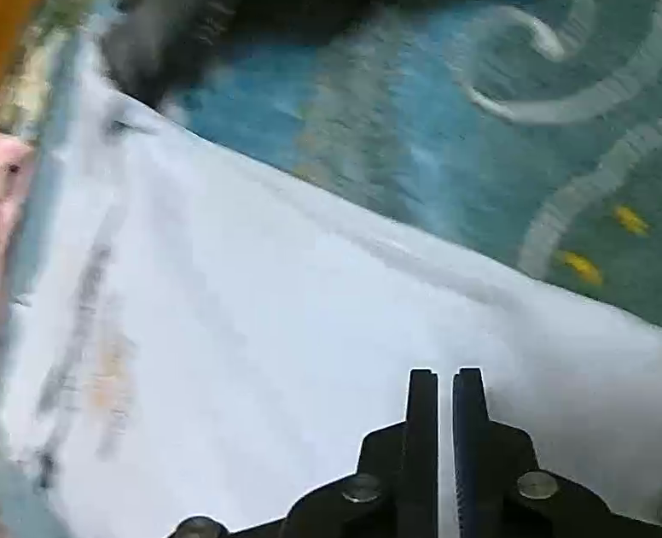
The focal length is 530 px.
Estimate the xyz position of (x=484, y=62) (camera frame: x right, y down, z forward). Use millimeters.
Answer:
(52, -72, 167)

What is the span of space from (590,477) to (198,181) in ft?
0.72

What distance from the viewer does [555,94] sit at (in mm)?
146

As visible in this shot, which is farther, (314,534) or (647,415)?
(647,415)

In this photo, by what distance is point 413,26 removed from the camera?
0.19m

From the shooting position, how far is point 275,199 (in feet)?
0.72

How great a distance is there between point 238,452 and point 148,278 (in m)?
0.12

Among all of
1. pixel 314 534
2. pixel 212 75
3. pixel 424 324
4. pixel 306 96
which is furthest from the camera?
pixel 212 75

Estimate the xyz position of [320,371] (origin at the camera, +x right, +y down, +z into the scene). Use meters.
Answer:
(-0.004, 0.036, 0.184)

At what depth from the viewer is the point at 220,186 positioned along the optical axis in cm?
24.6

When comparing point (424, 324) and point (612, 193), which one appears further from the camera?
point (424, 324)

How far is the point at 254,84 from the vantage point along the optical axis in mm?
259

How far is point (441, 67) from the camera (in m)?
0.18

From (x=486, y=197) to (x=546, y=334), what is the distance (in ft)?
0.16

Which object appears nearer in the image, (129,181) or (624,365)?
(624,365)

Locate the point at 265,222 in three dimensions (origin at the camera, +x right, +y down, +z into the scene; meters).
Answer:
(-0.028, -0.019, 0.220)

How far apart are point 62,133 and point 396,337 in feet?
1.55

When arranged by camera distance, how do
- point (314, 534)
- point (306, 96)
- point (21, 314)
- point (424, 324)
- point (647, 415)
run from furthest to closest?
point (21, 314) → point (306, 96) → point (424, 324) → point (647, 415) → point (314, 534)

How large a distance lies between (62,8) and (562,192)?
83.7 cm

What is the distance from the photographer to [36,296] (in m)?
0.44

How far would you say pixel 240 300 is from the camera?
0.22 metres

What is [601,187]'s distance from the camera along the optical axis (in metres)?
0.13

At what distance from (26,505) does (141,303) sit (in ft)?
1.07
